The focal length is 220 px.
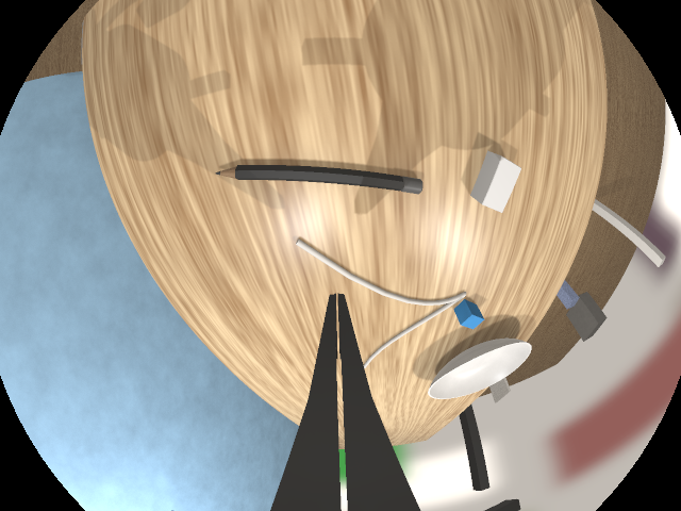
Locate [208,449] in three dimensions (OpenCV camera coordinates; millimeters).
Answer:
(-315, 462, 323)

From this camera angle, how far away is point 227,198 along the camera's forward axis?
0.156 m

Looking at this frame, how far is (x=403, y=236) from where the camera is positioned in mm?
175

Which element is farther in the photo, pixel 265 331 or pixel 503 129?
pixel 265 331

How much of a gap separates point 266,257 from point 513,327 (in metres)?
0.356

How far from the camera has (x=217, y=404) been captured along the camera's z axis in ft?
1.401

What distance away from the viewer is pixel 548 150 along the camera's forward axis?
12.1cm

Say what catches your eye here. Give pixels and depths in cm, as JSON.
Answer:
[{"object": "pencil", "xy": [325, 176], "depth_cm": 13.8}, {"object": "block", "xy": [495, 181], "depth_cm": 12.6}, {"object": "bowl", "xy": [479, 367], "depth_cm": 32.3}]

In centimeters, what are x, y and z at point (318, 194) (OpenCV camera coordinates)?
(-1.6, -4.4, 15.6)

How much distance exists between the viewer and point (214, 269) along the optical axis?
19.7cm

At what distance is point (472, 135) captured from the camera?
0.125 meters

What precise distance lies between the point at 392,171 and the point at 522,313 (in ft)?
0.942

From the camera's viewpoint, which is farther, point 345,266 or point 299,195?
point 345,266

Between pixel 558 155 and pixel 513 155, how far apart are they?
63mm

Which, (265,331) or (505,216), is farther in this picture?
(265,331)

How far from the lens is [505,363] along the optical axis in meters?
0.295

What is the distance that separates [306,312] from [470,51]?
0.272m

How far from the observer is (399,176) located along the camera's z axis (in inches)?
5.56
